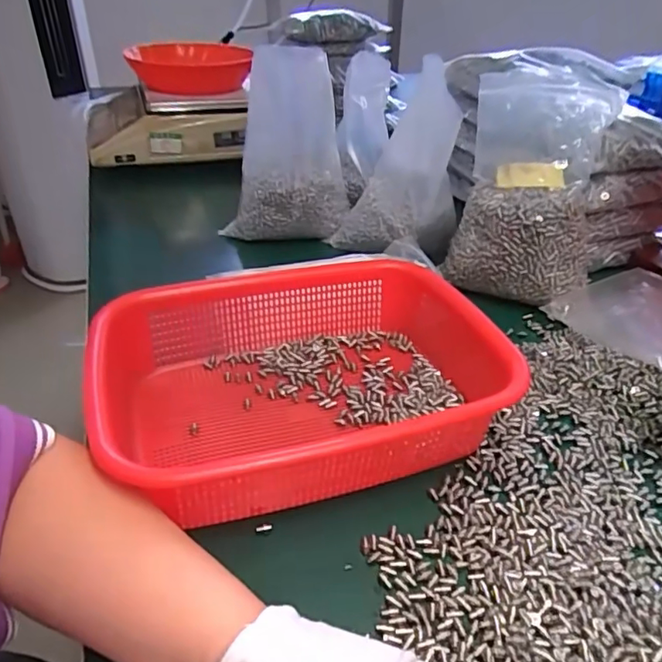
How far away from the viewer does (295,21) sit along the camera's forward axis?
4.111ft

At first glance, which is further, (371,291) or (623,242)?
(623,242)

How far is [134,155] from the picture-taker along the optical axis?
35.91 inches

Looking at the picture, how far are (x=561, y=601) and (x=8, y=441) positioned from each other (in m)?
0.322

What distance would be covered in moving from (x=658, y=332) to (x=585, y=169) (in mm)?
162

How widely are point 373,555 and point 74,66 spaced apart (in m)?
2.423

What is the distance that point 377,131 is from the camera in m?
0.741

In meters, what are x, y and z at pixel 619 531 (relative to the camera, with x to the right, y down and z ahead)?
(0.184, 0.128, 0.348)

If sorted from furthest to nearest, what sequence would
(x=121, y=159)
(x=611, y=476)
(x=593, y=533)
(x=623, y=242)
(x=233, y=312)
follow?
(x=121, y=159) → (x=623, y=242) → (x=233, y=312) → (x=611, y=476) → (x=593, y=533)

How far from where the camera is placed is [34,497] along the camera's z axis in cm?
29.2

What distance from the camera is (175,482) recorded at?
0.288m

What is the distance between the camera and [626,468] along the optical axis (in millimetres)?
394

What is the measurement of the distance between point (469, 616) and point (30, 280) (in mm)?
2620

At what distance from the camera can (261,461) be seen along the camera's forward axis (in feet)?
0.980

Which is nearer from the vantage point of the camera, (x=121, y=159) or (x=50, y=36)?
(x=121, y=159)

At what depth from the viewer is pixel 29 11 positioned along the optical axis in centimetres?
210.1

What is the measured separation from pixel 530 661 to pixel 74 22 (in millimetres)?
2792

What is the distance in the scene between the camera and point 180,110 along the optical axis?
925 mm

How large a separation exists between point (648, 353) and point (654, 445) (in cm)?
9.4

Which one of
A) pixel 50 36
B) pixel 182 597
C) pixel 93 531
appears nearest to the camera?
pixel 182 597

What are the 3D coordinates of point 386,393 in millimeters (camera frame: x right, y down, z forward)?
(46, 52, 452)

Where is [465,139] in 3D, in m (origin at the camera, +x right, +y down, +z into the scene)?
(0.187, -0.265, 0.754)
